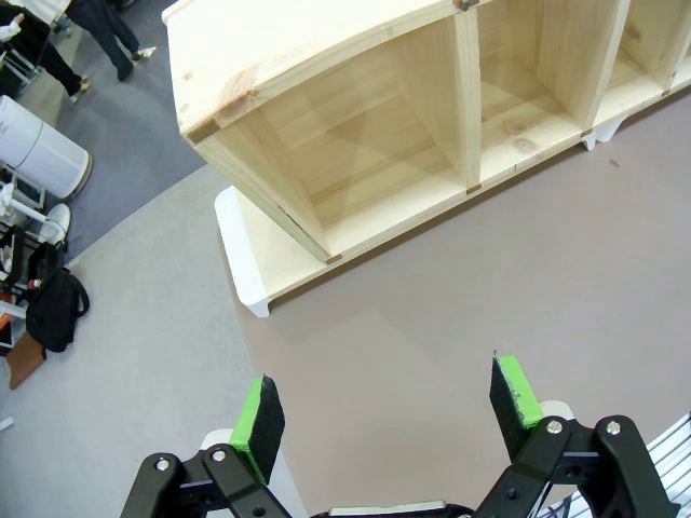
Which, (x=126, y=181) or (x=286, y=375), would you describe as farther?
(x=126, y=181)

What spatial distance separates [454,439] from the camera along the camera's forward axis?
1.415ft

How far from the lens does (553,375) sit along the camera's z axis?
0.42m

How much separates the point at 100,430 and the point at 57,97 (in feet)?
10.06

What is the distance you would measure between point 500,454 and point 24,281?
2.52 metres

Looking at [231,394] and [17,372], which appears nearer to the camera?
[231,394]

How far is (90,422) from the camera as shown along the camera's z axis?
155.2 centimetres

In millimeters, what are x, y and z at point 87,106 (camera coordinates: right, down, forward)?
(-2001, -1233, 2403)

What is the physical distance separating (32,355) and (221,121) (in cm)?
244.0

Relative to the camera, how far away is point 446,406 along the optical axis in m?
0.45

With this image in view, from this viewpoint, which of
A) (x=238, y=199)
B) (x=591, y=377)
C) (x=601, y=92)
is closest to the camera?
(x=601, y=92)

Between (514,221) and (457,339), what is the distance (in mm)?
174

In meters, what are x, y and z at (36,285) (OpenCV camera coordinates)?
(-1.761, 0.117, 1.735)

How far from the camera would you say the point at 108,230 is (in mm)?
1867

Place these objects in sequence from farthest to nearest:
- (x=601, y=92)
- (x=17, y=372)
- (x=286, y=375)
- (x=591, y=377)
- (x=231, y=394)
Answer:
(x=17, y=372) → (x=231, y=394) → (x=286, y=375) → (x=591, y=377) → (x=601, y=92)

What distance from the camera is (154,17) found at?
2524mm

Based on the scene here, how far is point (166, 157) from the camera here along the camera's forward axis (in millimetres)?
1884

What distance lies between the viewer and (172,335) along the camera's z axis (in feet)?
5.05

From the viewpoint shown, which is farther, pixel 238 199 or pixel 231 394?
pixel 231 394

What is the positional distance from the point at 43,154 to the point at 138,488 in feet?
8.15

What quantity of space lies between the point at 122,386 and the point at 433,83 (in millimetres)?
1797

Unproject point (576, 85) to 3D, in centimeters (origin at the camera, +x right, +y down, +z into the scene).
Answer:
(28.4, -22.0, 38.8)

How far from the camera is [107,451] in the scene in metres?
1.48
